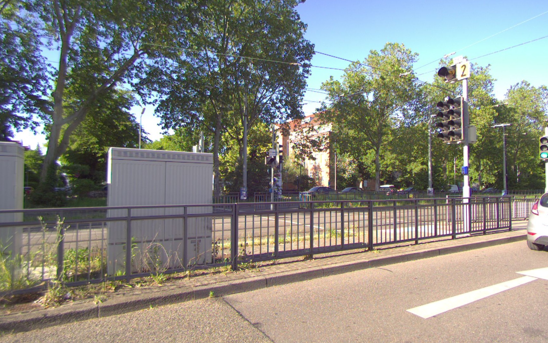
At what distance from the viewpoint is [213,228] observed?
9073mm

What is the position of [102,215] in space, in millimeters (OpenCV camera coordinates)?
(-2108, 525, 3879)

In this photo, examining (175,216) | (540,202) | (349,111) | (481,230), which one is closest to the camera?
(175,216)

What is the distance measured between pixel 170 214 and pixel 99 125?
41265 mm

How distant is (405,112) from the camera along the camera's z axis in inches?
1414

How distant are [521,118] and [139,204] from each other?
216ft

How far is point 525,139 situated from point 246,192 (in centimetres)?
4975

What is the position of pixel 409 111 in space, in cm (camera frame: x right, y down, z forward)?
(1731, -738, 4024)

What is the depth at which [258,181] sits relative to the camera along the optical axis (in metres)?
25.3

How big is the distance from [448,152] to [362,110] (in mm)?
14727

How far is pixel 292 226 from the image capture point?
957cm

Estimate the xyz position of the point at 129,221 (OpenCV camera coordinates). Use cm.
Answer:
(-192, 64, 419)

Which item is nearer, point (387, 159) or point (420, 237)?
point (420, 237)

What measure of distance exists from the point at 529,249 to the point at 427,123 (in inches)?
1318

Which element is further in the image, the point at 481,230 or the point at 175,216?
the point at 481,230

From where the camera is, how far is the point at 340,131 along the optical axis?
39.0 m

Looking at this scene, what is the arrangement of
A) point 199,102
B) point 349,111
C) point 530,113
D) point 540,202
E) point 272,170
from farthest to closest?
point 530,113 > point 349,111 > point 272,170 > point 199,102 > point 540,202

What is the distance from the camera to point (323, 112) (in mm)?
37350

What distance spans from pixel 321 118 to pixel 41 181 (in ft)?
88.8

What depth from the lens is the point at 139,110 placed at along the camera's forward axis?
32.2m

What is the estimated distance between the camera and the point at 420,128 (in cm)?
4376

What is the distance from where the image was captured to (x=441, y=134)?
8.43 metres
